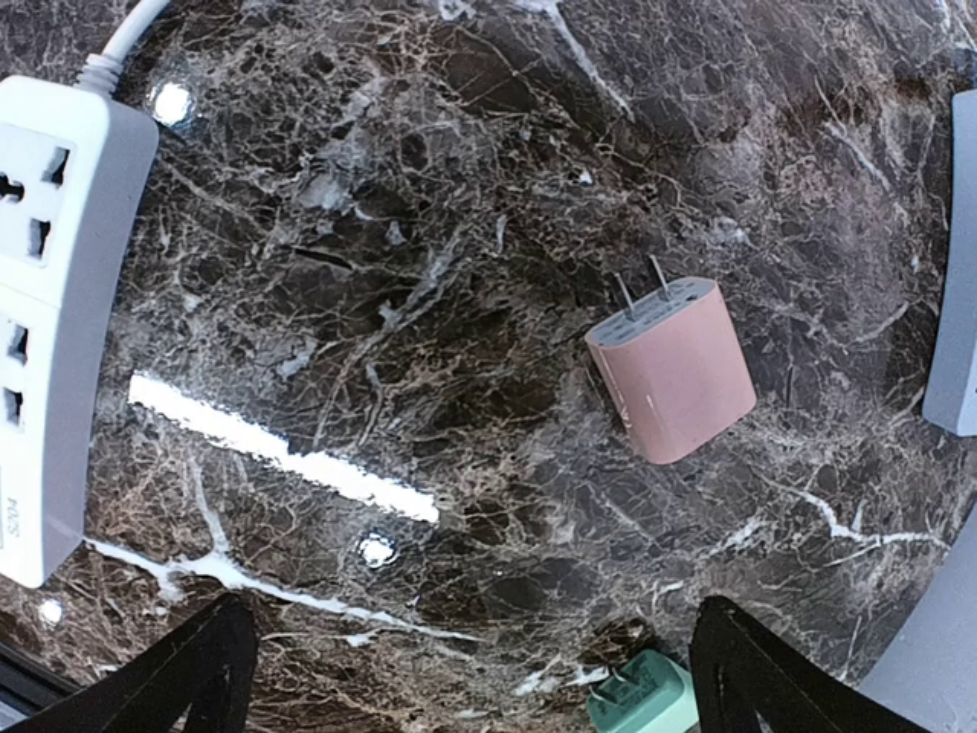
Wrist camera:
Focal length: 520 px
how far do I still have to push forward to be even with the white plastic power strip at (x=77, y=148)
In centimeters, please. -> 5.0 centimeters
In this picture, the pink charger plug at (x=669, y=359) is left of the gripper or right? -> right
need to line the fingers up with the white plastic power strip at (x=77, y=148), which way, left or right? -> left
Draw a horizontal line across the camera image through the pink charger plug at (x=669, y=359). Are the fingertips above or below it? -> below
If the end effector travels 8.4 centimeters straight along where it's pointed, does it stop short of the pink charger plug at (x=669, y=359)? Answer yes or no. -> no
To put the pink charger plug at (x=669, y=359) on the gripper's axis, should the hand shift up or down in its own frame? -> up
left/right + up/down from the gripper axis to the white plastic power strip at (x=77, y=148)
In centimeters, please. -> left by 10.1 centimeters, up by 9.5 centimeters
